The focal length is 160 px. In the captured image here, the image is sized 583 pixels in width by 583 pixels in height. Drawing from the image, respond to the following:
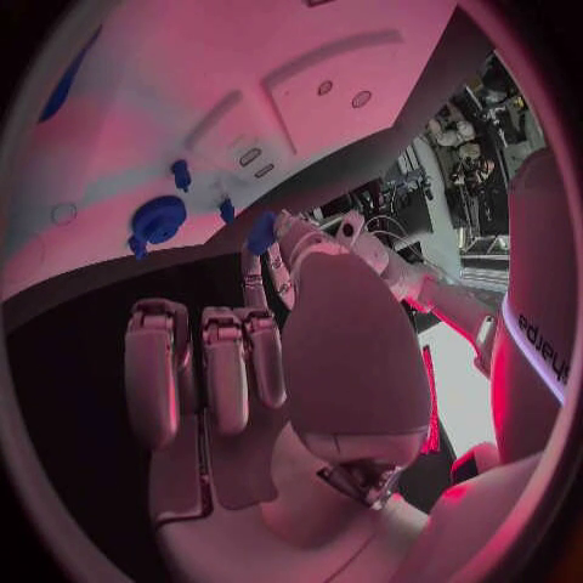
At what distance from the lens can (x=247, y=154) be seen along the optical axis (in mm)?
133

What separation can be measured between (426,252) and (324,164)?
2.686 meters

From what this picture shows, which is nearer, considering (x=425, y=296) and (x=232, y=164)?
(x=232, y=164)

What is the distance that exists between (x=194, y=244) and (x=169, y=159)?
208mm

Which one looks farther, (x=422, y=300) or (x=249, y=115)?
(x=422, y=300)

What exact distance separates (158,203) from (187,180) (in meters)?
0.043

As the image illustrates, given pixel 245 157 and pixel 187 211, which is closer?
pixel 245 157

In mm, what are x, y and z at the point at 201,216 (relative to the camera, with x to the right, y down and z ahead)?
(-126, -87, 207)

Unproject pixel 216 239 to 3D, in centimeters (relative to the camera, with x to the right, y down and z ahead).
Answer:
(-16.1, -9.4, 34.1)

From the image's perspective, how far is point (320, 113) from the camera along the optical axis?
0.115 meters

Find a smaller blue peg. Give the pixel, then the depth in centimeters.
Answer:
(181, 174), 10.4 centimeters

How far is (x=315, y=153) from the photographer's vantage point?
19.0 centimetres

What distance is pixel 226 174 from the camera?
155mm

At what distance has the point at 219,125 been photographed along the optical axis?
87 millimetres

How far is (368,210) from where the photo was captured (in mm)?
632

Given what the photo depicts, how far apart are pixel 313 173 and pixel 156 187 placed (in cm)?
24.9

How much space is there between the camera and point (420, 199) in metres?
0.988

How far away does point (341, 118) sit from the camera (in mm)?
131
